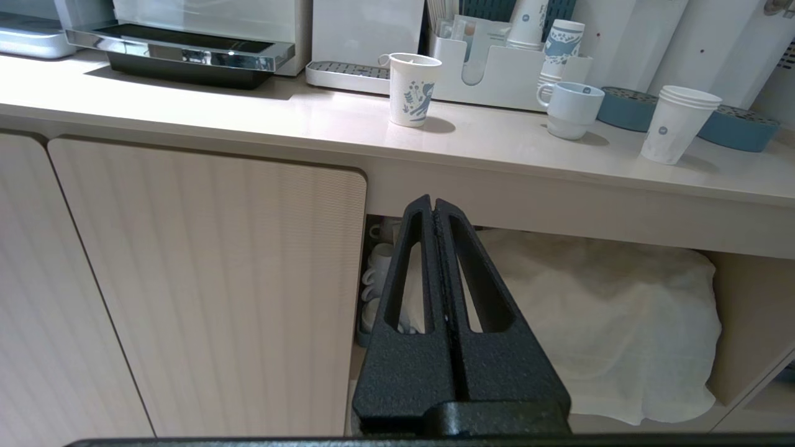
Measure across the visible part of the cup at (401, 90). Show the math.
Physical size ~ 10.2 cm
Endpoints: (392, 121), (412, 54)
Size in pixels = sqrt((412 - 392)**2 + (121 - 54)**2) = 70 px
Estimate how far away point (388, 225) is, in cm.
87.6
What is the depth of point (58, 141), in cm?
50.4
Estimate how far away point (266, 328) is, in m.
0.687
